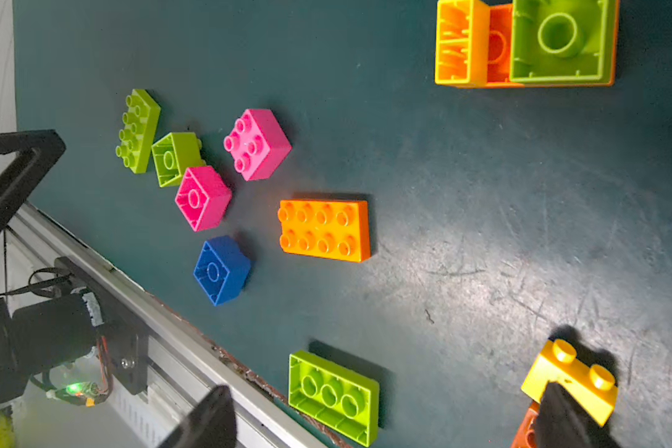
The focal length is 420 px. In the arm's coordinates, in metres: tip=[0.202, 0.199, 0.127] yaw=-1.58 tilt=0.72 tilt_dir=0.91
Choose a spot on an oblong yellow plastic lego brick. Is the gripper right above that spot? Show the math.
Oblong yellow plastic lego brick: pixel (587, 380)
Where the gripper would land: (528, 279)
Error right in the picture ≈ 0.027 m
Error up in the picture ≈ -0.033 m
Picture right, in the arm's axes = (cos(yaw), sin(yaw)) = (cos(-1.58), sin(-1.58)) = (-0.009, -1.000)
Picture up, in the arm's axes = (-sin(yaw), cos(yaw)) = (1.000, -0.009)
Move = error right · picture right + error up · picture up = 0.027 · (-0.009, -1.000) + (-0.033) · (1.000, -0.009) = (-0.033, -0.027) m
Goal = tip + move = (0.202, 0.199) + (-0.033, -0.027) = (0.169, 0.172) m
Distance to move = √((-0.033)² + (-0.027)²) = 0.043 m
Lined up (within 0.02 m)? 0.043 ≥ 0.02, so no
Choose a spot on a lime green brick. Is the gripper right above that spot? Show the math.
Lime green brick: pixel (175, 152)
Where the gripper would land: (528, 279)
Error right in the picture ≈ -0.252 m
Error up in the picture ≈ 0.054 m
Picture right, in the arm's axes = (cos(yaw), sin(yaw)) = (cos(-1.58), sin(-1.58)) = (-0.009, -1.000)
Picture up, in the arm's axes = (-sin(yaw), cos(yaw)) = (1.000, -0.009)
Move = error right · picture right + error up · picture up = -0.252 · (-0.009, -1.000) + 0.054 · (1.000, -0.009) = (0.056, 0.252) m
Goal = tip + move = (0.202, 0.199) + (0.056, 0.252) = (0.258, 0.451) m
Distance to move = √(0.056² + 0.252²) = 0.258 m
Lined up (within 0.02 m)? 0.258 ≥ 0.02, so no
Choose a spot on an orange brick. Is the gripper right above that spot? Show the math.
Orange brick: pixel (323, 226)
Where the gripper would land: (528, 279)
Error right in the picture ≈ -0.116 m
Error up in the picture ≈ 0.013 m
Picture right, in the arm's axes = (cos(yaw), sin(yaw)) = (cos(-1.58), sin(-1.58)) = (-0.009, -1.000)
Picture up, in the arm's axes = (-sin(yaw), cos(yaw)) = (1.000, -0.009)
Move = error right · picture right + error up · picture up = -0.116 · (-0.009, -1.000) + 0.013 · (1.000, -0.009) = (0.014, 0.116) m
Goal = tip + move = (0.202, 0.199) + (0.014, 0.116) = (0.216, 0.315) m
Distance to move = √(0.014² + 0.116²) = 0.117 m
Lined up (within 0.02 m)? 0.117 ≥ 0.02, so no
